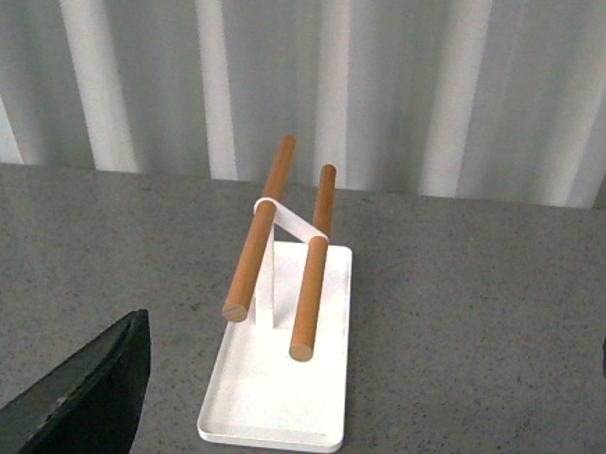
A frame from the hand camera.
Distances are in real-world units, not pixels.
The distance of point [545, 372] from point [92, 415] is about 459 mm.
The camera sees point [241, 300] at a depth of 327 mm.
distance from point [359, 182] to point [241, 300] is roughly 430 mm
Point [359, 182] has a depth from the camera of 730 mm.
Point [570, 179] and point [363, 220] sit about 270 mm from each other.
